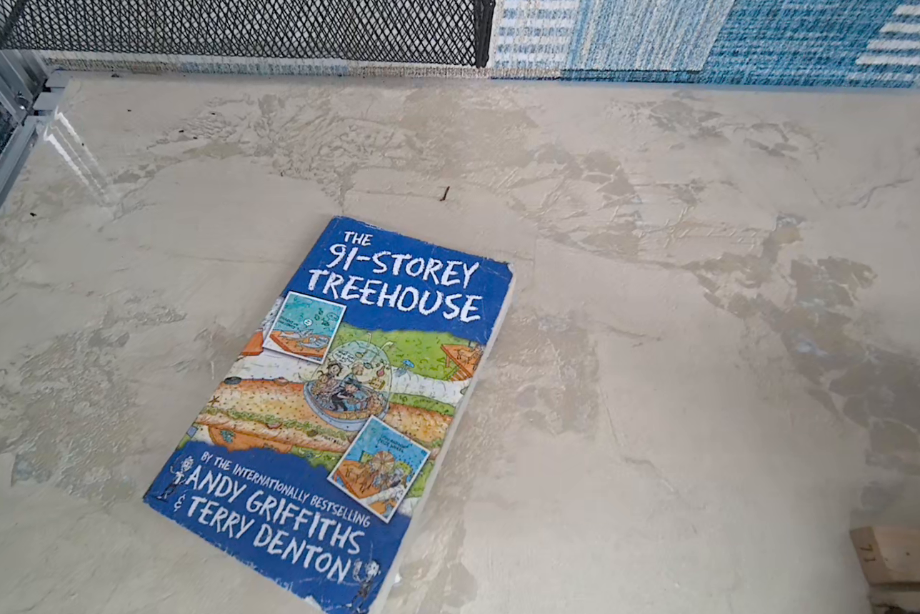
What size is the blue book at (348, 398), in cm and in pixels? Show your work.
True size ≈ 19.5 cm
Edge pixels: (248, 566), (440, 246)
Apparent size = √((440 - 248)² + (566 - 246)²) = 373 px
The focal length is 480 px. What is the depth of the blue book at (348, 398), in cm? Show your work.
Distance = focal length · true size / apparent size = 480 · 19.5 / 373 = 25.1 cm
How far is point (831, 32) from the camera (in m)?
0.426
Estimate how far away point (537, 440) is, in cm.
28.1
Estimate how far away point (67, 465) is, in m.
0.272
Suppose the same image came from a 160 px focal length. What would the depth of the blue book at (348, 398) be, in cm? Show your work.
Distance = focal length · true size / apparent size = 160 · 19.5 / 373 = 8.4 cm
